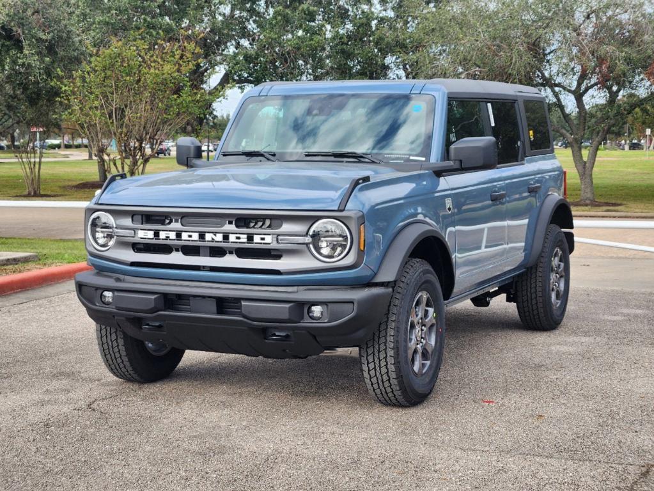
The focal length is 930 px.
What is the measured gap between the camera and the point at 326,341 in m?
5.00

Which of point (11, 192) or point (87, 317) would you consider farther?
point (11, 192)

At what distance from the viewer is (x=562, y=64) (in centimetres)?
2469

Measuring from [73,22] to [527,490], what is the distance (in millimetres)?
27522

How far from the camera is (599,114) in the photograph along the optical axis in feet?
90.9

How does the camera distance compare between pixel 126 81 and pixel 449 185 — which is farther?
pixel 126 81

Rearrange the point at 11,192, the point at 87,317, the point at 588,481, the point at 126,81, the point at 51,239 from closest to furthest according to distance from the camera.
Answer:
1. the point at 588,481
2. the point at 87,317
3. the point at 51,239
4. the point at 126,81
5. the point at 11,192

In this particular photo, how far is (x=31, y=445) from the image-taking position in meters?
4.82

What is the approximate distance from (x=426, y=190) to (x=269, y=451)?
1941 millimetres

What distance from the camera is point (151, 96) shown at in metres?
25.4

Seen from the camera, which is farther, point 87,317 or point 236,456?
point 87,317

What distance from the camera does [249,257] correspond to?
16.6ft

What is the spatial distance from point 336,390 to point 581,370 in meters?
1.81

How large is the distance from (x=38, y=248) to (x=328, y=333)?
9.45 m

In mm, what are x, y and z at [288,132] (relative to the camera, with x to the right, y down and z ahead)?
(-275, -813, 6648)

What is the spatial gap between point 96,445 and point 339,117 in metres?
2.90

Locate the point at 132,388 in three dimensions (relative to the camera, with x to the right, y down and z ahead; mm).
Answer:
(-1261, 927, 6020)

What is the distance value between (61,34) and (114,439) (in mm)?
24513

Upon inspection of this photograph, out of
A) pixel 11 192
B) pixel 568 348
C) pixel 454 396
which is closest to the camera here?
pixel 454 396

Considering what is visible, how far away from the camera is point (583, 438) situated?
490 cm

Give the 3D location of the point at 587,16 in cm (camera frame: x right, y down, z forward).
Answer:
(685, -604, 2444)

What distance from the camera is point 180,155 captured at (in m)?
6.85

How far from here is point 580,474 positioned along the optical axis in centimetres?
434
